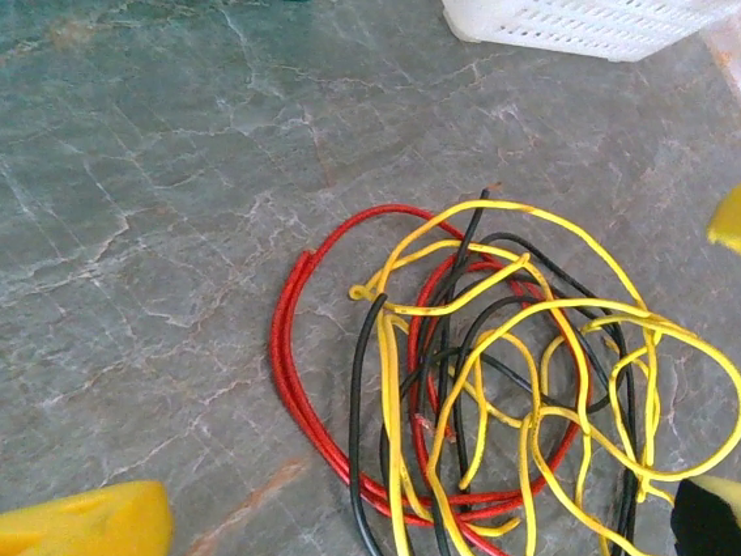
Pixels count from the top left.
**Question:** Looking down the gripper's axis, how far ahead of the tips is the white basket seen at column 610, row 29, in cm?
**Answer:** 29.3

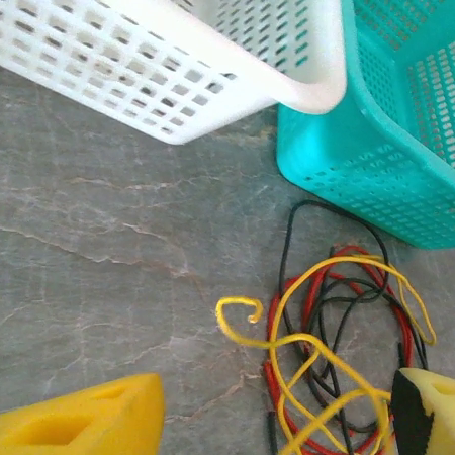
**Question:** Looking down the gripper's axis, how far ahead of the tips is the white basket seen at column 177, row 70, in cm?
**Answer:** 11.0

